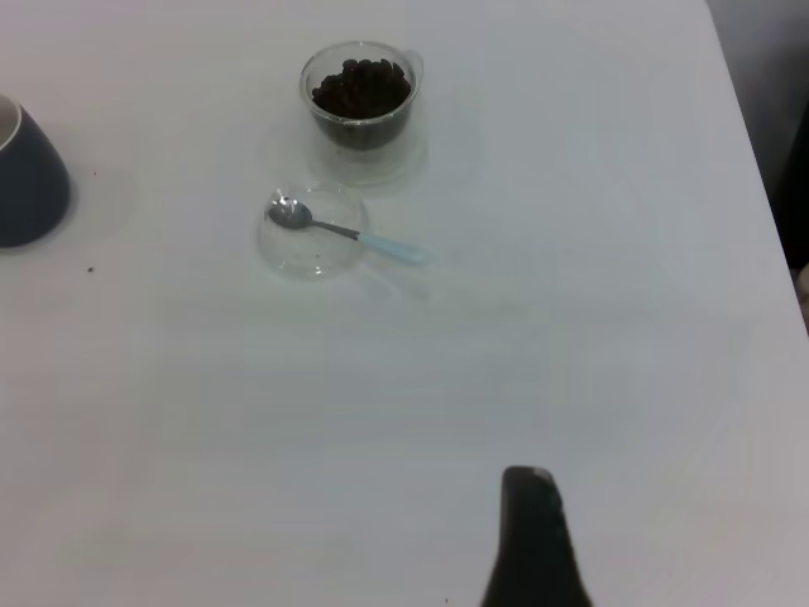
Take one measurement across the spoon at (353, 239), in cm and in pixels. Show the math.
Physical span ≈ 12.4 cm
Endpoints: (271, 205), (416, 265)
Span in pixels = √((416 - 271)² + (265 - 205)²) = 157 px
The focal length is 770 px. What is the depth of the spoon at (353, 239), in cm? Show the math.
Depth = focal length · physical span / span in pixels = 770 · 12.4 / 157 = 60.8 cm
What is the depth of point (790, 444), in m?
0.488
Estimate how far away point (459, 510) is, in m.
0.470
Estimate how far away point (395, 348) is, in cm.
52.9
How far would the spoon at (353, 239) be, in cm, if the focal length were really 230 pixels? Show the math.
Depth = focal length · physical span / span in pixels = 230 · 12.4 / 157 = 18.2 cm
